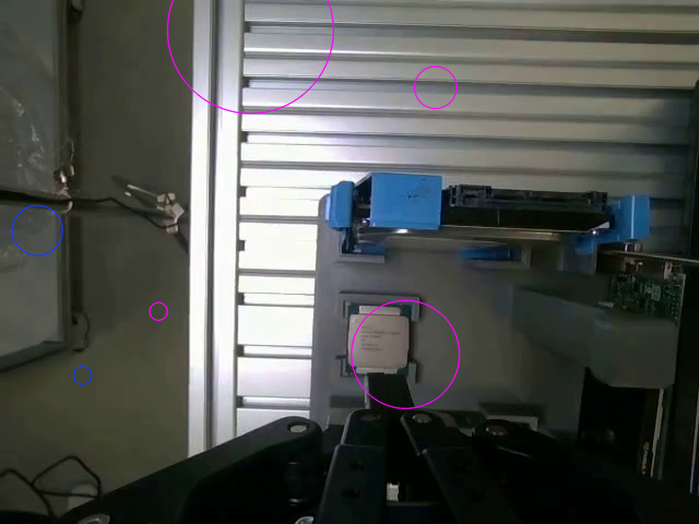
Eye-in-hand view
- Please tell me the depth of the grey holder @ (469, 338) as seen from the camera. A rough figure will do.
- about 12 in
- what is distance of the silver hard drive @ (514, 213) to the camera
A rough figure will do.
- about 6 in
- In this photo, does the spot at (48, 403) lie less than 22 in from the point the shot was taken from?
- no
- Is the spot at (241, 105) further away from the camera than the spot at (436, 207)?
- yes
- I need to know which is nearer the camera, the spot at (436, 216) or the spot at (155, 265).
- the spot at (436, 216)
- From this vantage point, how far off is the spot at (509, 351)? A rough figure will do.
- about 12 in
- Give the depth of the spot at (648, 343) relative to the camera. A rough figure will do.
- about 7 in
